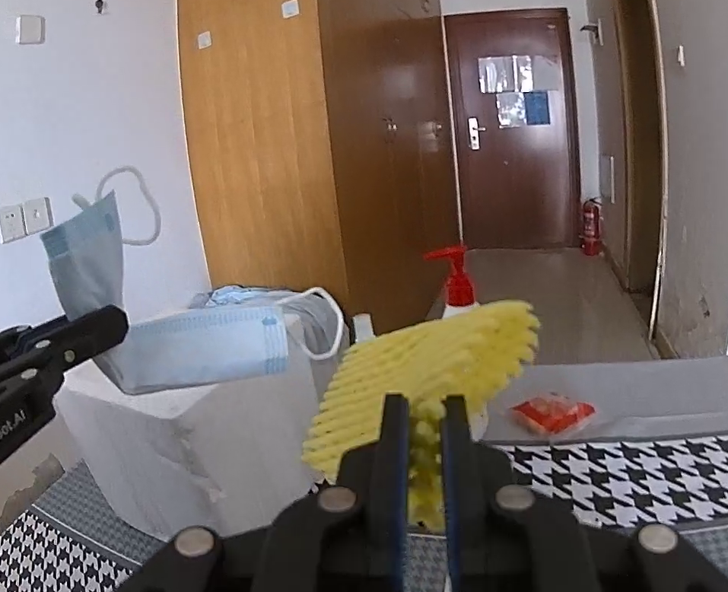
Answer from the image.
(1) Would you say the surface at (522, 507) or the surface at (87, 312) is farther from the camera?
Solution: the surface at (87, 312)
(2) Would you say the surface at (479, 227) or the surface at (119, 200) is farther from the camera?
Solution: the surface at (479, 227)
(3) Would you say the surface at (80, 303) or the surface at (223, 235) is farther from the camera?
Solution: the surface at (223, 235)
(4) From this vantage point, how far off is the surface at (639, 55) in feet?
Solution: about 6.7 ft
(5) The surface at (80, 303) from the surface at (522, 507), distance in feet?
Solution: about 0.6 ft
